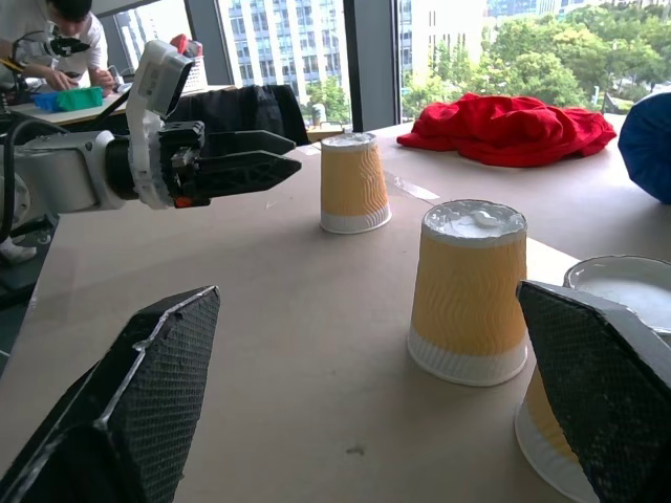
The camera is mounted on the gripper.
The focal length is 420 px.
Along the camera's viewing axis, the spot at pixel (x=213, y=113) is 97.5 cm out.
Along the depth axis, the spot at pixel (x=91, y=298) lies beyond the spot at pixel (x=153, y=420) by 28.5 cm.
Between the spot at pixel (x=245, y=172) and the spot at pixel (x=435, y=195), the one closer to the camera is the spot at pixel (x=245, y=172).
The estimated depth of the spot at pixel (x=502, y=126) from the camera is 52.7 cm.
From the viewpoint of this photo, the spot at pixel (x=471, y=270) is 20.7 cm away.
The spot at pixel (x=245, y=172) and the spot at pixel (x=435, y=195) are 25.0 cm apart.
